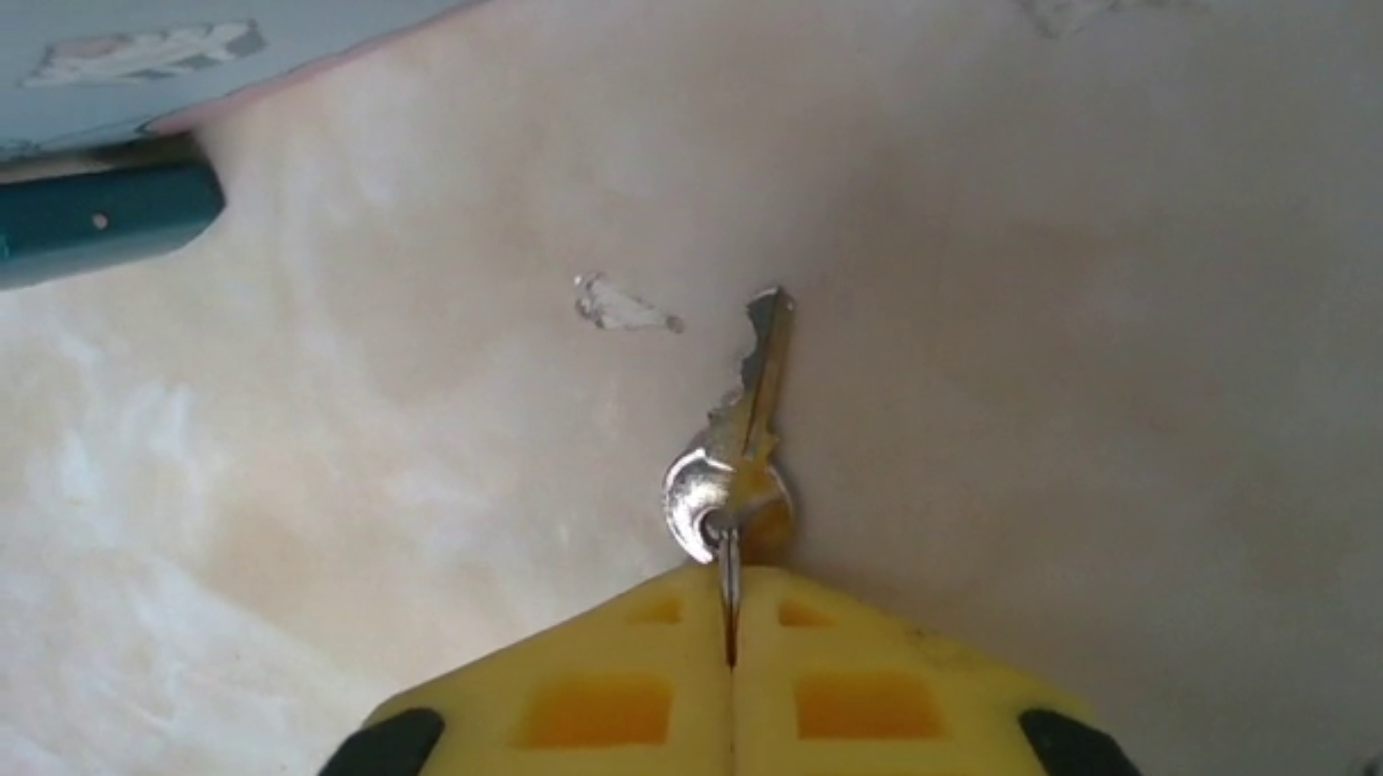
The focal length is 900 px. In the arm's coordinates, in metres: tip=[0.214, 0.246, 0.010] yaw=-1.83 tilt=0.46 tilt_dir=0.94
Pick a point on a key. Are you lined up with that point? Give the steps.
Key: pixel (765, 368)
Spot straight below the gripper: (749, 595)
Offset right in the picture ≈ 0.002 m
Offset up in the picture ≈ 0.026 m
Picture right, in the arm's axes = (cos(yaw), sin(yaw)) = (cos(-1.83), sin(-1.83)) = (-0.256, -0.967)
Picture up, in the arm's axes = (-sin(yaw), cos(yaw)) = (0.967, -0.256)
Move = offset right * picture right + offset up * picture up = 0.002 * (-0.256, -0.967) + 0.026 * (0.967, -0.256) = (0.025, -0.009) m
New position = tip + move = (0.214, 0.246) + (0.025, -0.009) = (0.239, 0.237) m
Distance to move = sqrt(0.025^2 + (-0.009)^2) = 0.027 m
Lined up (within 0.02 m)? 0.027 >= 0.02, so no
